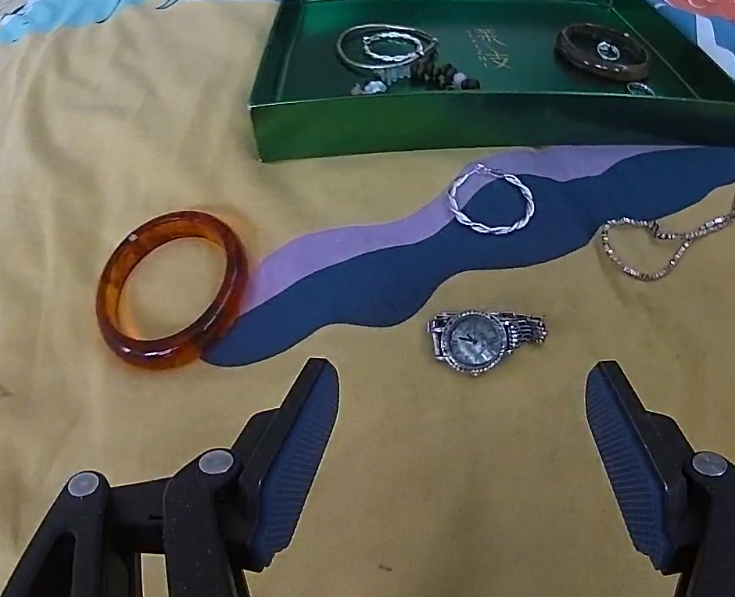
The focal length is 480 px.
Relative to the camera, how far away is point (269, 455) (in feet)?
0.283

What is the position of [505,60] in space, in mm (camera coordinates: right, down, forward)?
(89, -160, 286)

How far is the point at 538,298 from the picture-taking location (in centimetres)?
18.3

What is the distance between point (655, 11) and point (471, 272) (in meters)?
0.306

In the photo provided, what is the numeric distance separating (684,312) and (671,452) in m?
0.129

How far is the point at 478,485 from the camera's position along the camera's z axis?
0.148 metres

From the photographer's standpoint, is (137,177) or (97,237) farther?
(137,177)

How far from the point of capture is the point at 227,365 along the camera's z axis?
18.1 cm

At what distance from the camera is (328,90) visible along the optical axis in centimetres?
27.1

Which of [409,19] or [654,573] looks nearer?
[654,573]

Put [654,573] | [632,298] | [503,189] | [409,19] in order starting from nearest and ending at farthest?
[654,573] → [632,298] → [503,189] → [409,19]

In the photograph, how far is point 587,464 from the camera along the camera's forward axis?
0.147m

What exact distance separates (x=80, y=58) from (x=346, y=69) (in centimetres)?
26.0

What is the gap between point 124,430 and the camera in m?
0.166

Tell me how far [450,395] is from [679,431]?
0.094 meters

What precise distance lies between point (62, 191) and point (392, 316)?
21.0 cm

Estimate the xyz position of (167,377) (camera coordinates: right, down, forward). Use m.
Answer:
(-0.080, 0.033, 0.179)

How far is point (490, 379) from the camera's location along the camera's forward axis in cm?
16.9

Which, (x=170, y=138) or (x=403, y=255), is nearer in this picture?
(x=403, y=255)

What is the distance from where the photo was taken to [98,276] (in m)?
0.207

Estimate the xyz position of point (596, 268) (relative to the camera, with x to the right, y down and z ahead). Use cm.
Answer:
(9.7, -1.2, 18.8)

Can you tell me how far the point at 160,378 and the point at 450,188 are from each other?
5.96 inches

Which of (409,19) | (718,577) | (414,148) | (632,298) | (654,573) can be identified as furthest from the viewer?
(409,19)
